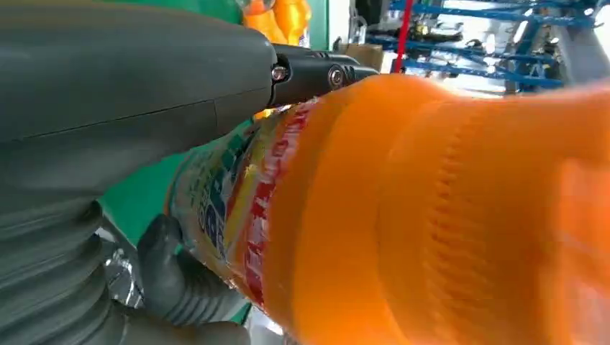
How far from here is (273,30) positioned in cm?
49.0

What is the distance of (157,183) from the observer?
1.327 ft
